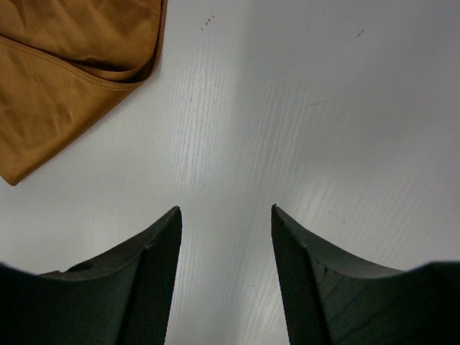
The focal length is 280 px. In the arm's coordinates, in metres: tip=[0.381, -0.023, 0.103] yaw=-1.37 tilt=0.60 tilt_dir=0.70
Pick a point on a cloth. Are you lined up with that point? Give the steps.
Cloth: pixel (74, 57)
Where the gripper would land if lowered vertically: (260, 161)
Offset right in the image ≈ -0.177 m
Offset up in the image ≈ 0.084 m
Image right, in the arm's axes = (cos(yaw), sin(yaw)) = (cos(-1.37), sin(-1.37)) = (0.199, -0.980)
Image up, in the arm's axes = (-sin(yaw), cos(yaw)) = (0.980, 0.199)
Move = offset right × image right + offset up × image up = -0.177 × (0.199, -0.980) + 0.084 × (0.980, 0.199) = (0.047, 0.190) m
New position = tip + move = (0.381, -0.023) + (0.047, 0.190) = (0.428, 0.167) m
Length of the move = √(0.047² + 0.190²) = 0.196 m
Lined up (within 0.02 m)? 0.196 ≥ 0.02, so no
